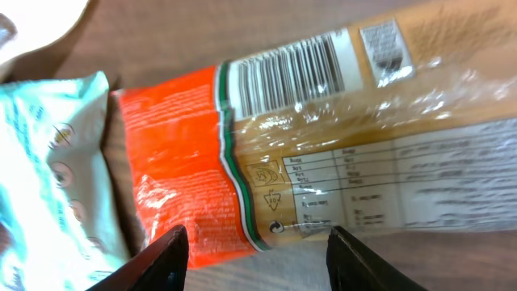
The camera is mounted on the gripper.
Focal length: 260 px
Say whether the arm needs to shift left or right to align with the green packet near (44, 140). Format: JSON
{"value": "left"}
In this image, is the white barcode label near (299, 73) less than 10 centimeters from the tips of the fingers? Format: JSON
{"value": true}
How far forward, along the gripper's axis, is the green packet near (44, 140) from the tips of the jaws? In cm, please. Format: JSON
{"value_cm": 4.4}
